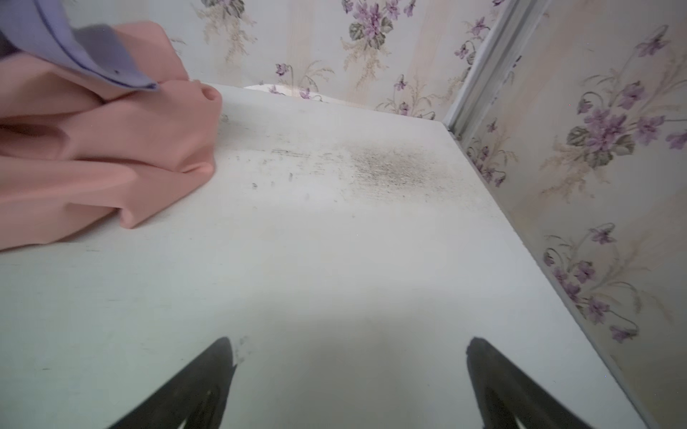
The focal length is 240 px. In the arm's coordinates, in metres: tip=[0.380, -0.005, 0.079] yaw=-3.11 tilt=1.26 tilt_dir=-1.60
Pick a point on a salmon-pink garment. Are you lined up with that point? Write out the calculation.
Salmon-pink garment: pixel (103, 148)
Where the gripper would land if lowered vertically: (324, 392)
Offset right in the image ≈ -0.172 m
Offset up in the image ≈ 0.125 m
Image right, in the arm's axes = (cos(yaw), sin(yaw)) = (cos(-3.11), sin(-3.11)) = (-1.000, -0.032)
Image up, in the arm's axes = (-sin(yaw), cos(yaw)) = (0.032, -1.000)
Move = offset right · image right + offset up · image up = -0.172 · (-1.000, -0.032) + 0.125 · (0.032, -1.000) = (0.176, -0.119) m
Goal = tip + move = (0.380, -0.005) + (0.176, -0.119) = (0.556, -0.124) m
Length of the move = √(0.176² + (-0.119)²) = 0.212 m
Lined up (within 0.02 m)? 0.212 ≥ 0.02, so no
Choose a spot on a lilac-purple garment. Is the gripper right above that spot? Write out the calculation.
Lilac-purple garment: pixel (87, 49)
Where the gripper would land if lowered vertically: (324, 392)
Offset right in the image ≈ -0.142 m
Offset up in the image ≈ 0.114 m
Image right, in the arm's axes = (cos(yaw), sin(yaw)) = (cos(-3.11), sin(-3.11)) = (-1.000, -0.032)
Image up, in the arm's axes = (-sin(yaw), cos(yaw)) = (0.032, -1.000)
Move = offset right · image right + offset up · image up = -0.142 · (-1.000, -0.032) + 0.114 · (0.032, -1.000) = (0.146, -0.109) m
Goal = tip + move = (0.380, -0.005) + (0.146, -0.109) = (0.526, -0.114) m
Length of the move = √(0.146² + (-0.109)²) = 0.182 m
Lined up (within 0.02 m)? 0.182 ≥ 0.02, so no
